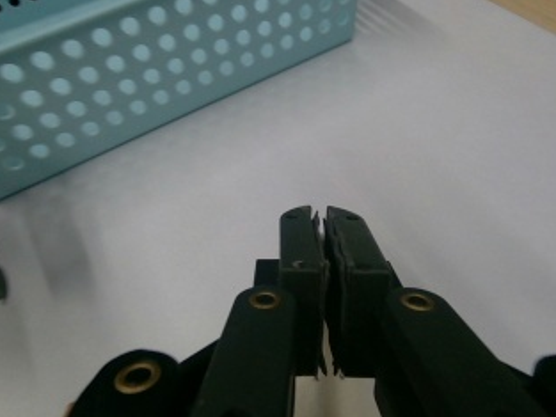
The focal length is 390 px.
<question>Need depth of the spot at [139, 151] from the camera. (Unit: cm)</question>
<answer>24.3</answer>
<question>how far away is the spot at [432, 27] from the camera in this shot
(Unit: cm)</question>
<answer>28.8</answer>
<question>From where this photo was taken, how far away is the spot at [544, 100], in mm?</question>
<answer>235</answer>
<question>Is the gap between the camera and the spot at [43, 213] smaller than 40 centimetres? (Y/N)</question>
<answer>Y.</answer>
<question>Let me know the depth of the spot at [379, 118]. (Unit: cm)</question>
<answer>23.9</answer>
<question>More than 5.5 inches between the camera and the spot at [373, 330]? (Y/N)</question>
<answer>N.</answer>
